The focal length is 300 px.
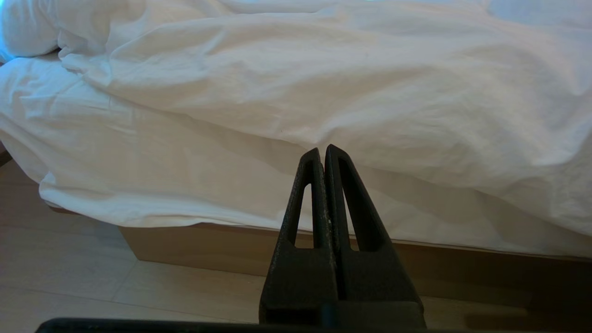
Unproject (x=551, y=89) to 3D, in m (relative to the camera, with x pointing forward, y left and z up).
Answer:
(0.356, -0.304, 0.096)

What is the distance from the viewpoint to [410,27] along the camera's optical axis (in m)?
0.41

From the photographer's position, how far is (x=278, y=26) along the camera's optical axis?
40.5 centimetres

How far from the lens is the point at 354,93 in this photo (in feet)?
1.22

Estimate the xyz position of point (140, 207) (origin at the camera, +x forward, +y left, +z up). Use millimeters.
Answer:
(588, 309, -74)

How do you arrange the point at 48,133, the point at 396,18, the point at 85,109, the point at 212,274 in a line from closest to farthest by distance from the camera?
the point at 396,18 < the point at 85,109 < the point at 48,133 < the point at 212,274

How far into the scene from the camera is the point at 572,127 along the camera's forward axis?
1.135ft

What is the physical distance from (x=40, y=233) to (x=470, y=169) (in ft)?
4.00

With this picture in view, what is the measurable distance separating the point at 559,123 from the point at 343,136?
25.1cm

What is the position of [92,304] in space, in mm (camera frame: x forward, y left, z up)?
(797, 550, -361)

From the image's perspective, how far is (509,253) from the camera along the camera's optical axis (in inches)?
19.42

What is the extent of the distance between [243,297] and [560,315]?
74.9cm

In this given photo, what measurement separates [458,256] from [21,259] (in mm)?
1189

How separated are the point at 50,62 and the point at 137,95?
0.28m

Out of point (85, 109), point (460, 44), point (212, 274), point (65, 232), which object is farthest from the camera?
point (65, 232)

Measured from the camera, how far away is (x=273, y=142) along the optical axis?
1.504 feet

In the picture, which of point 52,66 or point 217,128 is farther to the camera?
point 52,66

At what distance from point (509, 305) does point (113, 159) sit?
0.92 meters

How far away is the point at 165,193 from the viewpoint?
1.892ft

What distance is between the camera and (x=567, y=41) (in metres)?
0.42

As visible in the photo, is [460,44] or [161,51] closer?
[460,44]

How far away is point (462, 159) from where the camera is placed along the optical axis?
1.174ft

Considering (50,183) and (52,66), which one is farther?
(50,183)
